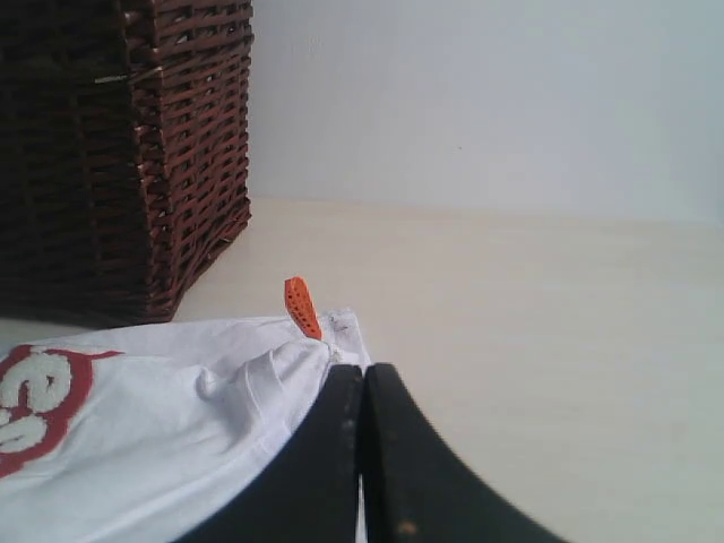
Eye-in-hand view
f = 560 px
- Estimate how far pixel (677, 295) lies from pixel (434, 287) in the physical scene. Give it in centimetres.
- 24.1 centimetres.
- How far into the scene is pixel (623, 514), counting from the camera? Give it in centimetres.
- 32.9 centimetres.
- Pixel (677, 295) and pixel (227, 354): which of them is farther from the lens?
- Pixel (677, 295).
